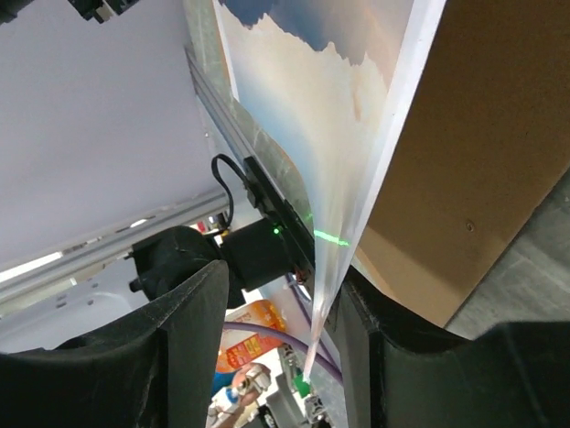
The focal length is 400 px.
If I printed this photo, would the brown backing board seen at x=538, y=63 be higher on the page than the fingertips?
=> Yes.
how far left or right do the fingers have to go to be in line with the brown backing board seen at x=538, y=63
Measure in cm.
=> Maybe 6.8 centimeters right.
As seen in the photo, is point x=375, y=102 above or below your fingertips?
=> Point x=375, y=102 appears above the fingertips in the photo.
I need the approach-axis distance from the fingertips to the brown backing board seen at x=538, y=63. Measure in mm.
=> 14 millimeters in the pointing direction.
